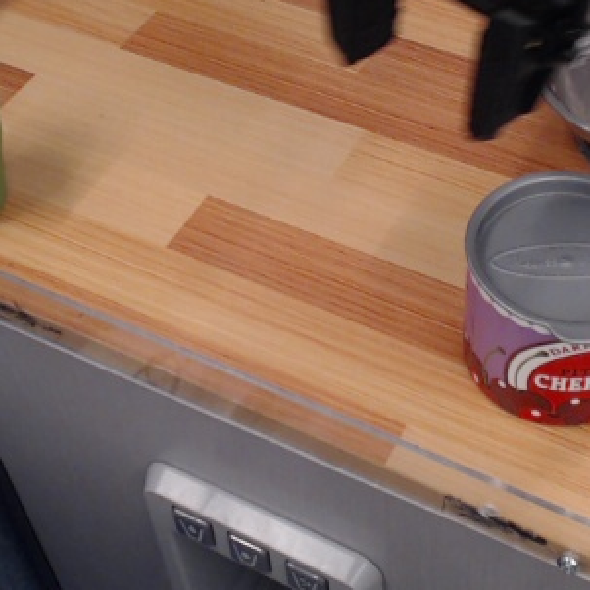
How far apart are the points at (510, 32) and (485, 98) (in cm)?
2.7
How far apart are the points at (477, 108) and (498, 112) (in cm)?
0.8
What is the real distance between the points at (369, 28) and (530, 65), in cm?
7.1
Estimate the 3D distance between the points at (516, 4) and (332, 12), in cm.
7.2
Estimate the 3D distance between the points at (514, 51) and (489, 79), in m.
0.015
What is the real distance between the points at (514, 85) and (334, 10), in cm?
7.0
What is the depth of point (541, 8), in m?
0.327
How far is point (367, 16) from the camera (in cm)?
38.4
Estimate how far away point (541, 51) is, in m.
0.338
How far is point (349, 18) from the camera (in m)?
0.377
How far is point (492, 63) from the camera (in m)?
0.340
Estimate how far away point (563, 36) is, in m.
0.330
